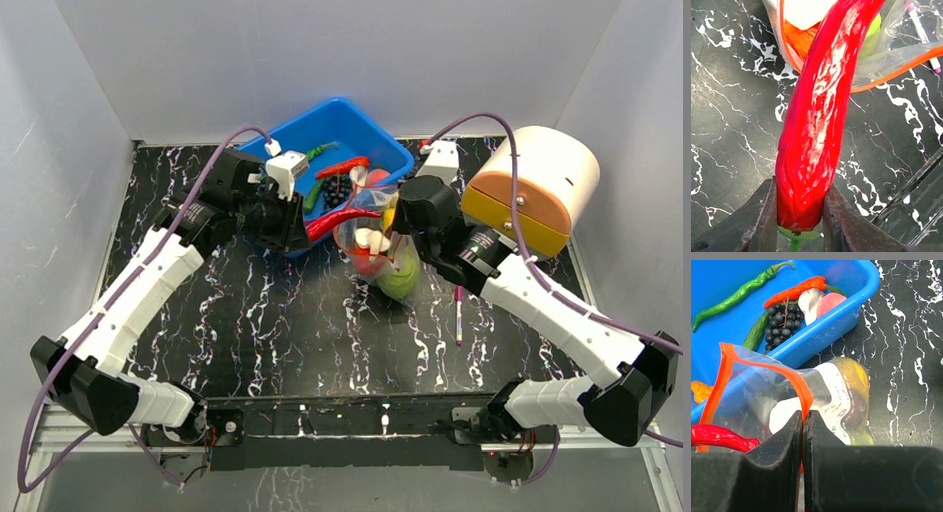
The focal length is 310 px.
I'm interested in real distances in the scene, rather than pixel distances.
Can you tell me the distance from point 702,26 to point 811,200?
31.1 cm

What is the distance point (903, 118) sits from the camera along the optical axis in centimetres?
46.4

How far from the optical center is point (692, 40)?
1.167 feet

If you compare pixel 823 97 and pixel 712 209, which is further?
pixel 712 209

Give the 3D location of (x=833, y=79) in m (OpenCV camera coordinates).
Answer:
(0.006, -0.018, 0.121)

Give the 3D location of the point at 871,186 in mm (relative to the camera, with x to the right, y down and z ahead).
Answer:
(79, 88, 443)

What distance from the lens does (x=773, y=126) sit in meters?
0.391

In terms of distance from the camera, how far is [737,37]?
0.375m

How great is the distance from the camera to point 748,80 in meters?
0.379

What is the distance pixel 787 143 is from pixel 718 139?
26.6 centimetres

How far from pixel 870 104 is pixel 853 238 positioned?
14.90 inches

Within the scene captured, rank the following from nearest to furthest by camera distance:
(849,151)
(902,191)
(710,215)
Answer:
(710,215) < (849,151) < (902,191)

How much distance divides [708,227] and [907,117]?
31.8 cm

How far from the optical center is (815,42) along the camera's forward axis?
0.413 ft

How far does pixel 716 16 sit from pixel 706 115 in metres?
0.118

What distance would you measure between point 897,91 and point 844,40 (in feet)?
1.163

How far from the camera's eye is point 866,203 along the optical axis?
440 mm

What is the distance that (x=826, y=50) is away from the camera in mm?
122

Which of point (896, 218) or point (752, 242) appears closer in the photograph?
point (752, 242)

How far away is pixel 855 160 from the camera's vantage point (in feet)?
1.424

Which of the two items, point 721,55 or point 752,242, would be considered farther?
point 721,55

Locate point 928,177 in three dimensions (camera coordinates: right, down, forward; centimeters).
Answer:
(17.4, 8.0, 48.2)

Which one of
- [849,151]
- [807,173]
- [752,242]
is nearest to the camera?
[752,242]
